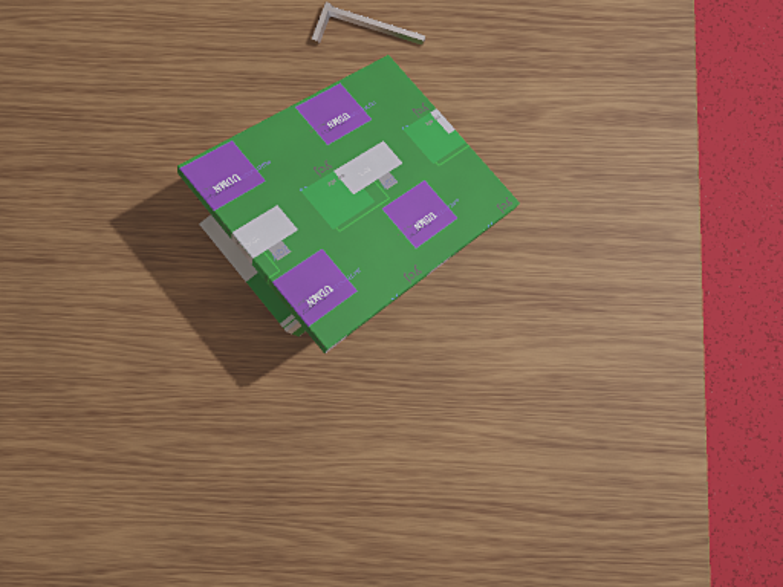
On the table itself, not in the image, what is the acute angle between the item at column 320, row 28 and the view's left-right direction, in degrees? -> about 19 deg
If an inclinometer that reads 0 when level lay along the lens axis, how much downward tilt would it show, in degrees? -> about 83 deg
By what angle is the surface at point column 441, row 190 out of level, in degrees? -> about 22 deg
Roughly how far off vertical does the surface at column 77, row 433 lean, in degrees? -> about 90 deg
